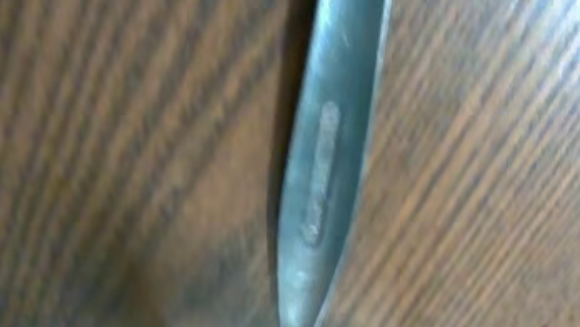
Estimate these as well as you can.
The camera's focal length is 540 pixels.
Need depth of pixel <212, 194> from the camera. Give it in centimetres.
9 cm.
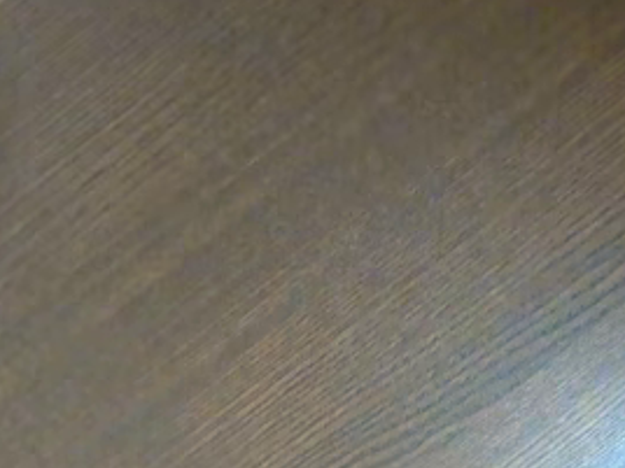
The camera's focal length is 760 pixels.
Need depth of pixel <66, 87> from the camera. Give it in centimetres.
34 cm.
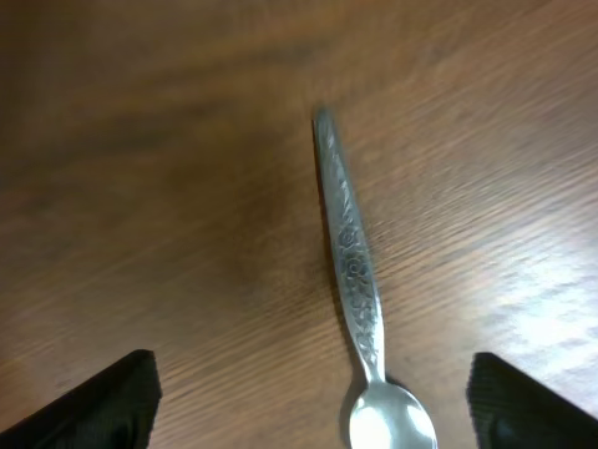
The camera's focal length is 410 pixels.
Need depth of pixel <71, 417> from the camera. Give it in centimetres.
6 cm.
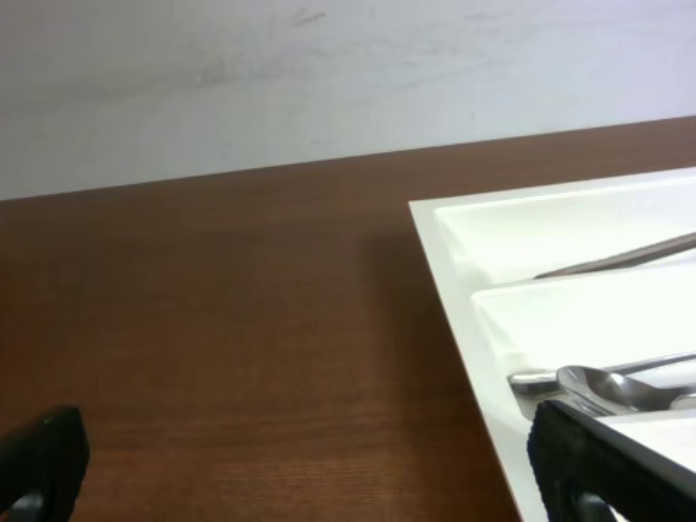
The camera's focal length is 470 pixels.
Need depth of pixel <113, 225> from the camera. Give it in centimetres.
53 cm.
